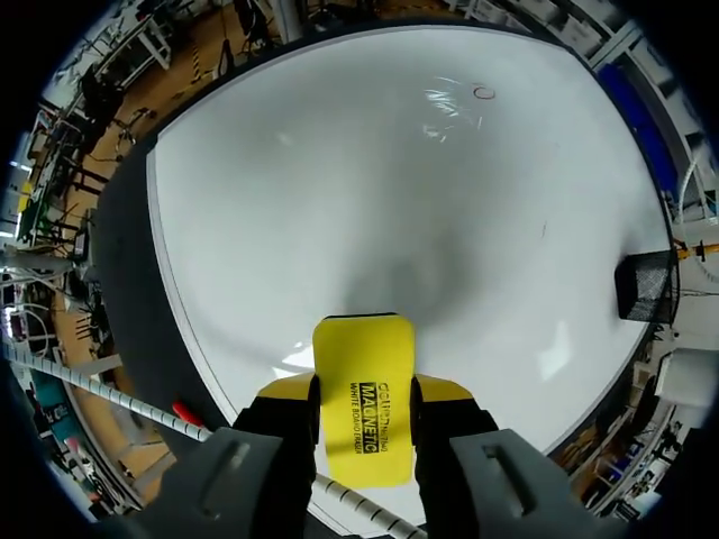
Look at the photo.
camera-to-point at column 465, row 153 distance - 17.5 cm.
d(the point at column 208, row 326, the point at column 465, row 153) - 27.0 cm.
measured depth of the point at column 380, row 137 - 17.5 cm.
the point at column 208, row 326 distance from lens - 16.9 cm.
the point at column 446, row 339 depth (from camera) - 17.0 cm.
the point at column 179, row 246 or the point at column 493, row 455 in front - The point at column 493, row 455.
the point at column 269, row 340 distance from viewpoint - 16.9 cm.
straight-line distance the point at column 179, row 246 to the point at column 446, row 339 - 24.9 cm.
